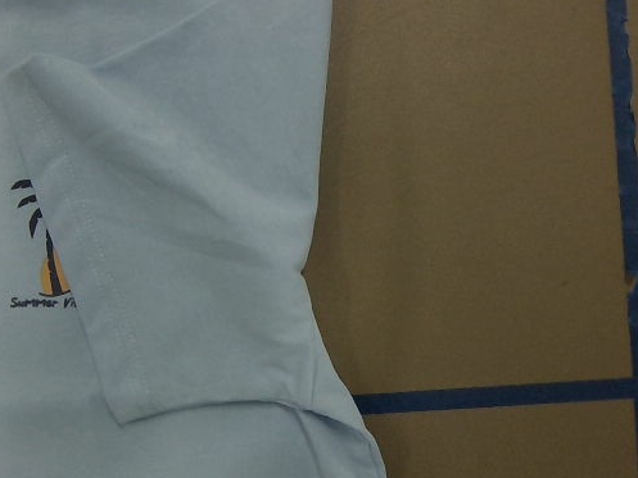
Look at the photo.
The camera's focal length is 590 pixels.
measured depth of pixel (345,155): 28.9 centimetres
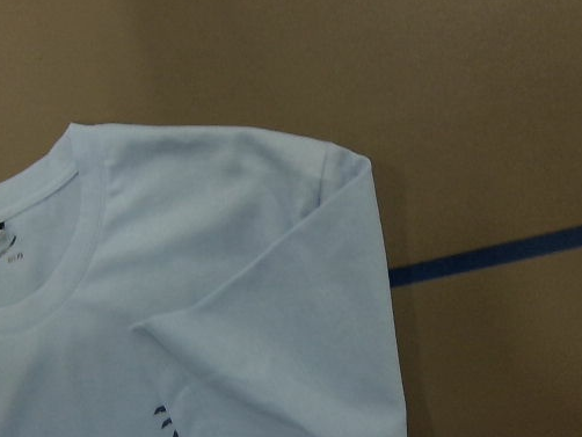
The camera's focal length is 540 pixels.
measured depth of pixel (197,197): 30.9 centimetres
